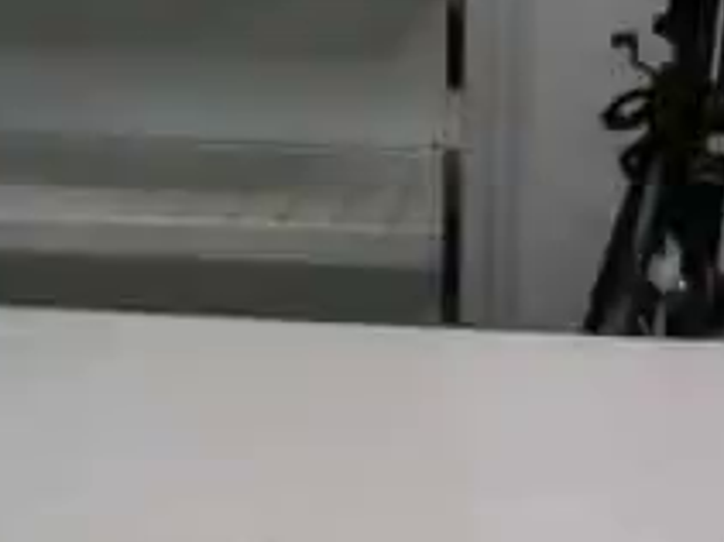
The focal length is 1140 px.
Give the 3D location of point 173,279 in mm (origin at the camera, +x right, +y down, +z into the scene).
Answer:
(-247, 14, 1563)

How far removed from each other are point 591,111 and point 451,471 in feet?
3.68

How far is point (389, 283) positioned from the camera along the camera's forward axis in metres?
1.50

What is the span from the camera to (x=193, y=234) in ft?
3.91

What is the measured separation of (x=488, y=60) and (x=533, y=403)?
965 millimetres

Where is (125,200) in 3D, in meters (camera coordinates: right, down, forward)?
(-0.253, -0.074, 1.278)

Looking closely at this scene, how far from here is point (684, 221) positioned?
1.11m

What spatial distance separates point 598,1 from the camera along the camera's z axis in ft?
5.02

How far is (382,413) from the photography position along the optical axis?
57.9 centimetres

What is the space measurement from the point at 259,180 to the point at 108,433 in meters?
0.83

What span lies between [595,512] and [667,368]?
6.91 inches

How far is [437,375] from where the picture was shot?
2.065ft

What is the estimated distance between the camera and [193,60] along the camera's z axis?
151.7 cm

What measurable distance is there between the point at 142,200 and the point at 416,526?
868 mm

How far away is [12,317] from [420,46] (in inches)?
33.22

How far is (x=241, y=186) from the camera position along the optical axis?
1345mm

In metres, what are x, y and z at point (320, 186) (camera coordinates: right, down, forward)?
(-0.044, -0.095, 1.342)

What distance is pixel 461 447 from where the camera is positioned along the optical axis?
54.1 centimetres
